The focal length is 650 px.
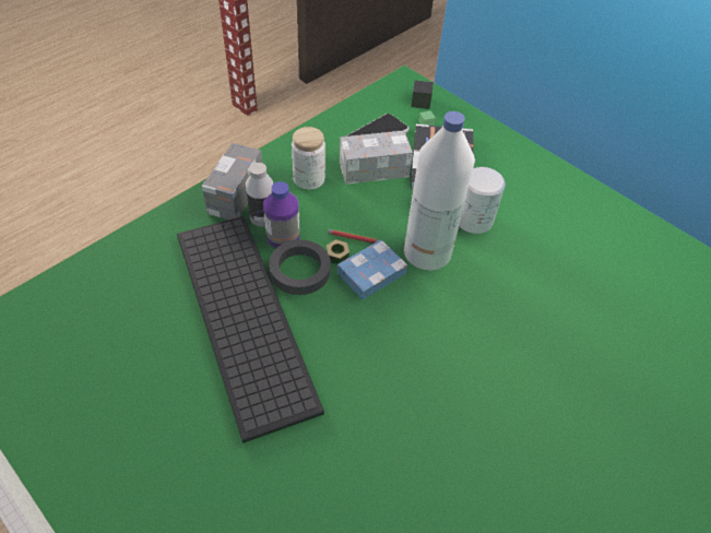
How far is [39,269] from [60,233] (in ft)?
0.571

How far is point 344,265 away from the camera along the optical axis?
45.08 inches

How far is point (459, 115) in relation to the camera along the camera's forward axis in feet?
3.183

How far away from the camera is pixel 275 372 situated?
1.016 m

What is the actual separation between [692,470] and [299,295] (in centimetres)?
66.7

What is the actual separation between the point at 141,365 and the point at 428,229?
52.2 centimetres

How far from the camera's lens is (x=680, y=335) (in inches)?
43.88

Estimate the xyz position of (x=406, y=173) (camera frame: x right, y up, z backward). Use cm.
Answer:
(10.4, 19.1, -132.1)

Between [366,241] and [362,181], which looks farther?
[362,181]

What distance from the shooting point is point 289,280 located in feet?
3.685

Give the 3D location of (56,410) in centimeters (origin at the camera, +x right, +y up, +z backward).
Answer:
(-45.7, -21.9, -97.9)

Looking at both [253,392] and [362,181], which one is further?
[362,181]

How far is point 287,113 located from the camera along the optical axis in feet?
9.444

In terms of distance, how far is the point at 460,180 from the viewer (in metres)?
1.013

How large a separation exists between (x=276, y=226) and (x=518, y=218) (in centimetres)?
47.5

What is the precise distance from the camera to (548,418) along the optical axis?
3.303 ft

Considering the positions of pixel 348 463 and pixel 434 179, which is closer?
pixel 348 463
